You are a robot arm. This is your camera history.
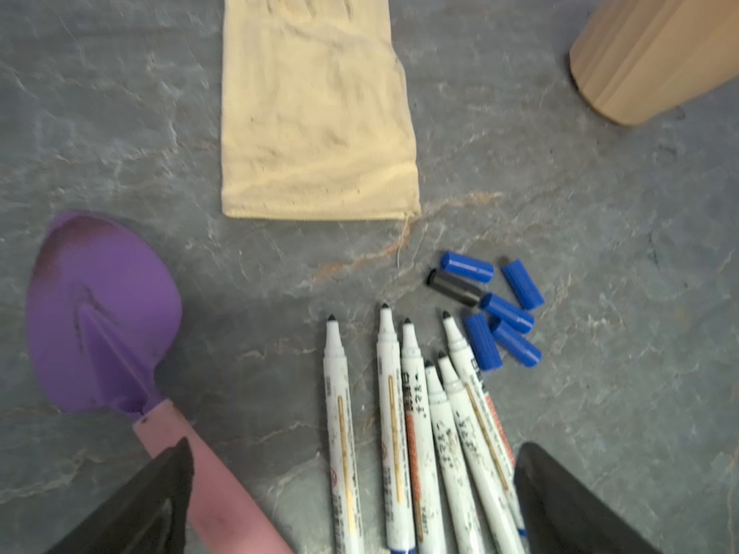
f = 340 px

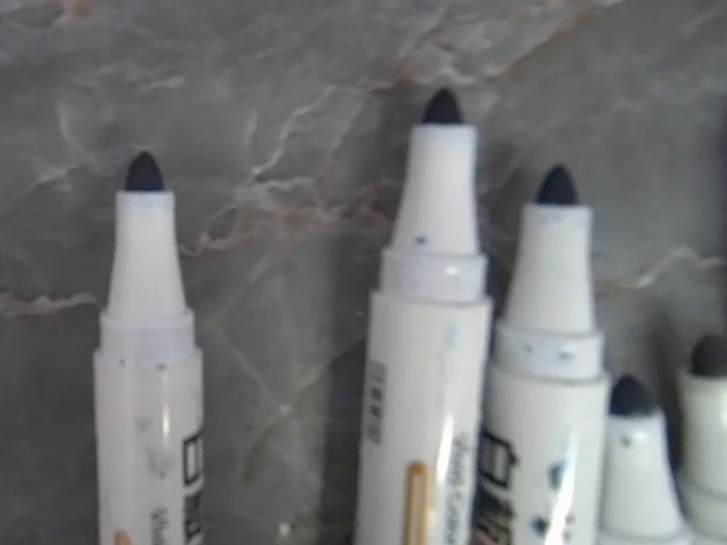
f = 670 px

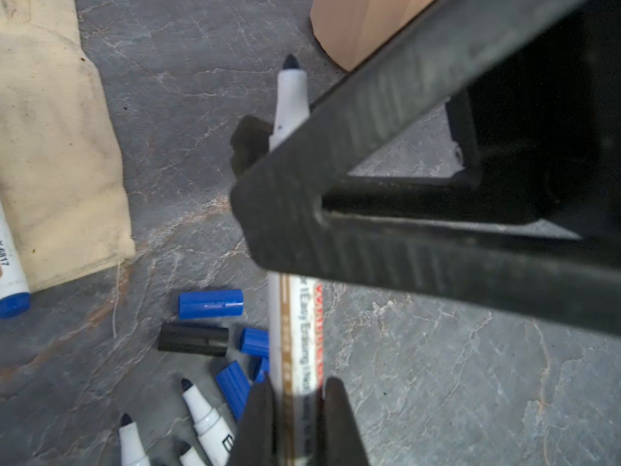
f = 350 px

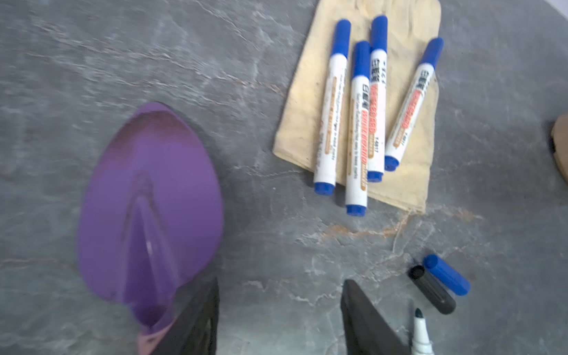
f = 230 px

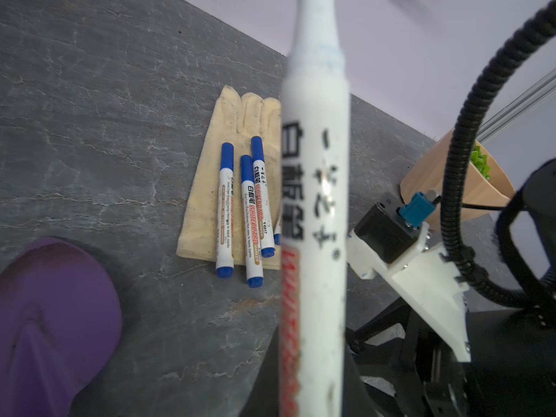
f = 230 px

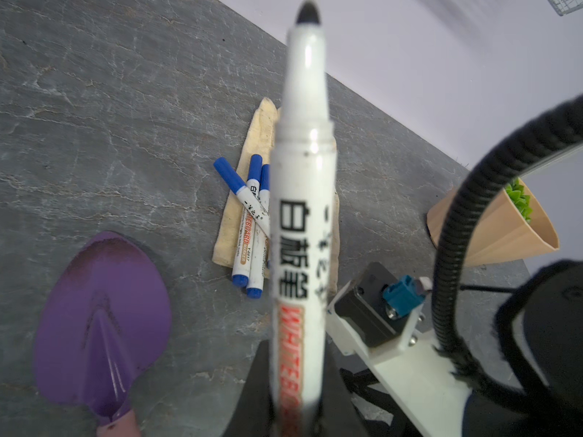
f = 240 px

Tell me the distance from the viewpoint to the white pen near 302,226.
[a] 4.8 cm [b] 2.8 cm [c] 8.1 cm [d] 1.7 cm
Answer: [a]
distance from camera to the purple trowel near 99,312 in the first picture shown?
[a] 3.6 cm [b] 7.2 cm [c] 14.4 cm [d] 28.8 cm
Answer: [c]
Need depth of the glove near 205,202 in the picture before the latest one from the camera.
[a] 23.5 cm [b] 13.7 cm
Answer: [a]
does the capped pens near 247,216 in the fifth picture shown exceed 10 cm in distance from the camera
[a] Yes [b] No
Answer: [a]
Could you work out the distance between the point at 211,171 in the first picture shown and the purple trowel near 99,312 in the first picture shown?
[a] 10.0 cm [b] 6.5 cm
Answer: [a]
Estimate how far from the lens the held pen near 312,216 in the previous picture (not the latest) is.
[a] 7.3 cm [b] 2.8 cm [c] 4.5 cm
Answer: [c]
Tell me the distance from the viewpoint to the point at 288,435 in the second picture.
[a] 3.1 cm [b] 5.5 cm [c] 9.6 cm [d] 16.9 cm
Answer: [c]
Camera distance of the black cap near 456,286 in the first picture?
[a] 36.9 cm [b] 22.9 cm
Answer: [b]
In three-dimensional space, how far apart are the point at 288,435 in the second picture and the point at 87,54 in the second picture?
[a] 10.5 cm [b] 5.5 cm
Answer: [b]
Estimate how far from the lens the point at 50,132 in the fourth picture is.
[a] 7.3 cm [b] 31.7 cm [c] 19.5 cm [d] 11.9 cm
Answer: [d]
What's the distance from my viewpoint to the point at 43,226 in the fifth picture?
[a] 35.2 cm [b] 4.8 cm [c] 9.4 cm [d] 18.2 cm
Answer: [d]
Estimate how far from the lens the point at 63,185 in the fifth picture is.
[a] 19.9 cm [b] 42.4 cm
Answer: [a]
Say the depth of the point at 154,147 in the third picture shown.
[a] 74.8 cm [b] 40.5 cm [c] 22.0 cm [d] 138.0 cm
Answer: [c]
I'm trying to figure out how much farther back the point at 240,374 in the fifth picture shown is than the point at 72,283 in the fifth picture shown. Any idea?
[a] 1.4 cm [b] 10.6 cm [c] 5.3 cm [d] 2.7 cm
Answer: [d]
